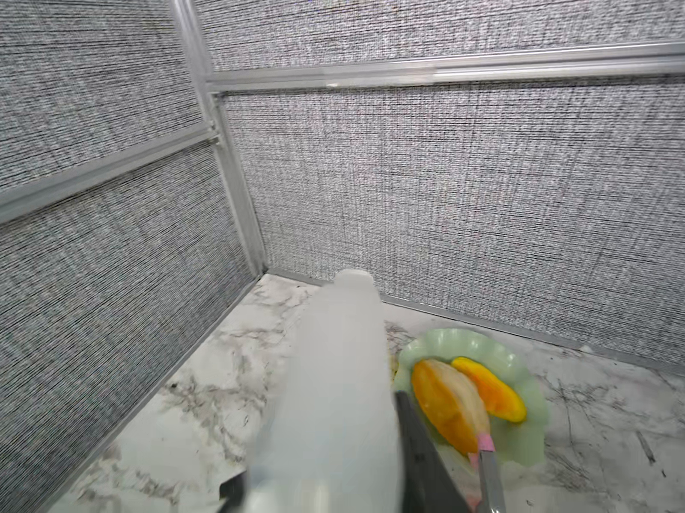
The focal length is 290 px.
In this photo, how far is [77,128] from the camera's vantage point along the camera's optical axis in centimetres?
45.7

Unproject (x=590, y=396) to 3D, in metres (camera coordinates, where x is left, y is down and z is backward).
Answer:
(-0.431, 0.225, -0.498)

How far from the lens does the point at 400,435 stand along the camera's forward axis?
0.079 metres

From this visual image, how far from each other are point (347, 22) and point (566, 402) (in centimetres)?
69.7

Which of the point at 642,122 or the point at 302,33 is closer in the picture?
the point at 642,122

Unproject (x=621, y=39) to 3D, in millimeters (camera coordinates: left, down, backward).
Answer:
(-326, -237, -324)

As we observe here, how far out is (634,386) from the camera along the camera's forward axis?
504 mm

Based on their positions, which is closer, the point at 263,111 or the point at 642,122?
the point at 642,122

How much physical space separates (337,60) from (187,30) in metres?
0.328

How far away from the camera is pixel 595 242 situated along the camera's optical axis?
450 millimetres

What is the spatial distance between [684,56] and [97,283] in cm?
87.7

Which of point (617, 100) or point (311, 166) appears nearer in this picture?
point (617, 100)

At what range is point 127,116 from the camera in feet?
1.693

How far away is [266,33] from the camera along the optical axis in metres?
0.522

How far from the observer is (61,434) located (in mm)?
505

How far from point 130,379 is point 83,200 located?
0.343m

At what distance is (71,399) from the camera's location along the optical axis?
0.510m

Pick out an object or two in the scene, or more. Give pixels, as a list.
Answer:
- pale whitish nozzle (335, 377)
